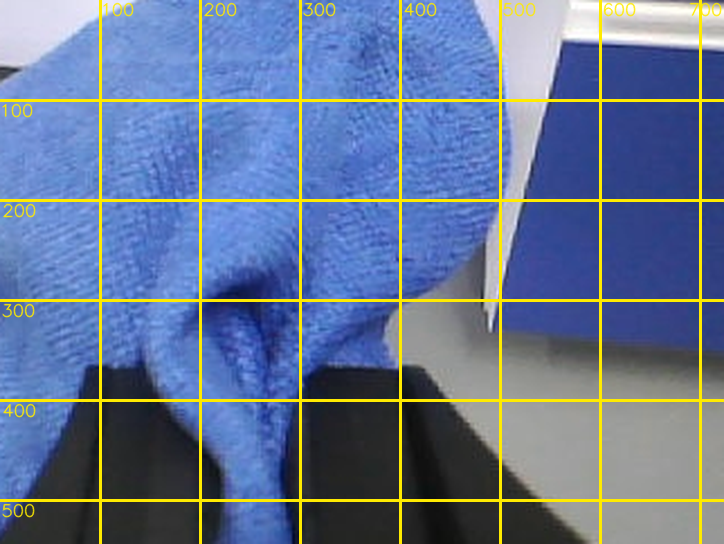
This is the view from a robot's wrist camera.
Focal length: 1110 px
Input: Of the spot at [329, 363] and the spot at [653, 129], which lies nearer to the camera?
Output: The spot at [329, 363].
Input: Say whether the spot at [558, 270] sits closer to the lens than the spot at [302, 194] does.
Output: Nope.
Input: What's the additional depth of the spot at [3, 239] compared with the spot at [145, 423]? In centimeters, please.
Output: 3.1 cm.
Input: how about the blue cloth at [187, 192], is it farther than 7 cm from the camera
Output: Yep.
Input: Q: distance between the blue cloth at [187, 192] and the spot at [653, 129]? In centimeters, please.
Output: 76.4 cm.
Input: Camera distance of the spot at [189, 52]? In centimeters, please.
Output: 14.2 cm.
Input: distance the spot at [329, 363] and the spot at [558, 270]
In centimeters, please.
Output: 92.8 cm.
